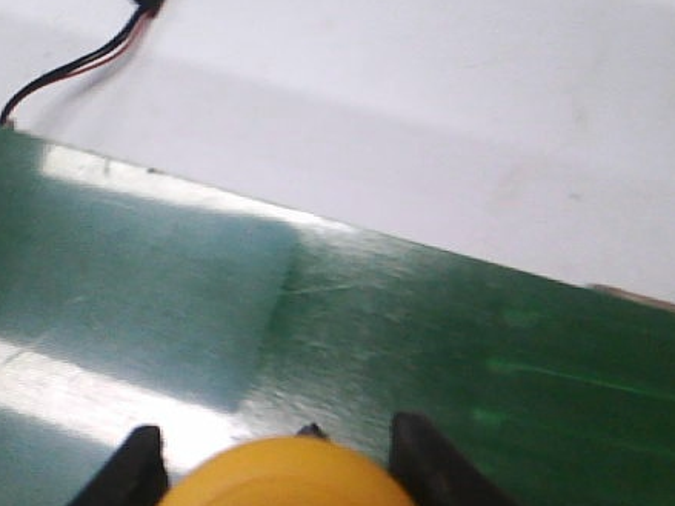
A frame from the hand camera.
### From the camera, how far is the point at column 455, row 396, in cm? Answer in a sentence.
In this image, the depth of the point at column 455, row 396 is roughly 21.4 centimetres.

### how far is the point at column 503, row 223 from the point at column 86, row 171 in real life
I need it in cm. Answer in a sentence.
The vector from the point at column 86, row 171 to the point at column 503, row 223 has a length of 15.8 centimetres.

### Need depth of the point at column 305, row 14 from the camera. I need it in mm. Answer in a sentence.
Relative to the camera, the point at column 305, row 14 sits at a depth of 331 millimetres.

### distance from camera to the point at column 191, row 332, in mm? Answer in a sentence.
The point at column 191, row 332 appears at a camera distance of 218 millimetres.

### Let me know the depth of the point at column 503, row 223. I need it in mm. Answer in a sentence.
From the lens, the point at column 503, row 223 is about 300 millimetres away.

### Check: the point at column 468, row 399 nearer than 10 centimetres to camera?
Nope.

